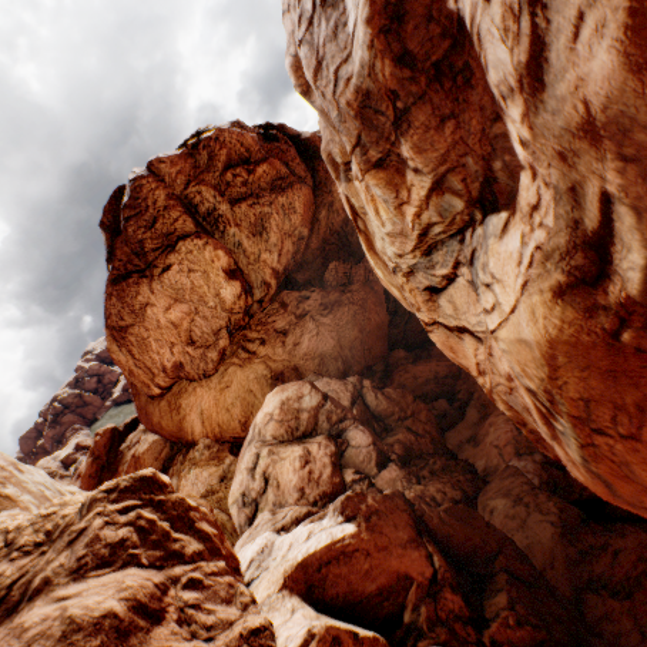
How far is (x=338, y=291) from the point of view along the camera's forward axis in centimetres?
4006

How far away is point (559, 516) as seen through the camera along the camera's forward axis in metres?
22.9

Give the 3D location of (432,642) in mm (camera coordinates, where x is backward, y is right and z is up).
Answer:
(-14577, 3254, -9703)

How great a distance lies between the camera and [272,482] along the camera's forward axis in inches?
1083

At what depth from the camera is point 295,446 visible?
28.1 m

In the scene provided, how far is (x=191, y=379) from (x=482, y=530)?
929 inches

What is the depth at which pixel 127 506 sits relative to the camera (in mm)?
18005

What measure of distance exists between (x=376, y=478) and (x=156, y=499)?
14725 millimetres

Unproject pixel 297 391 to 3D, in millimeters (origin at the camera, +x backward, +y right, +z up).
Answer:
(-30110, -1851, -4407)

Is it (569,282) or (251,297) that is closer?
(569,282)

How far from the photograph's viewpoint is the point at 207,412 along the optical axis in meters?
36.2

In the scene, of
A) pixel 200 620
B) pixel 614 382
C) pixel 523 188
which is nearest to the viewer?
pixel 614 382

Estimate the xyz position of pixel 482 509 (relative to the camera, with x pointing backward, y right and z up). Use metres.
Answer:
(-26.08, 8.55, -10.12)

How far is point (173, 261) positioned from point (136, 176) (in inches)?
279

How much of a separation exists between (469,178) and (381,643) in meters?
13.4

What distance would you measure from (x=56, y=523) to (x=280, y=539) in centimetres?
917

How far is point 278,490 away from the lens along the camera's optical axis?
27155 millimetres

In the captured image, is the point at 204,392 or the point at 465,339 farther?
the point at 204,392

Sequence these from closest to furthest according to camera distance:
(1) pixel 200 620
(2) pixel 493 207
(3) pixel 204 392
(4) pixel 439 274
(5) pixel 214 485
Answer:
(2) pixel 493 207, (4) pixel 439 274, (1) pixel 200 620, (5) pixel 214 485, (3) pixel 204 392

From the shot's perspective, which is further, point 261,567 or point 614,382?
point 261,567

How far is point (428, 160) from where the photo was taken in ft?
36.8

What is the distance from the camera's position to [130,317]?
110ft

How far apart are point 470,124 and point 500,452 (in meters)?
24.3
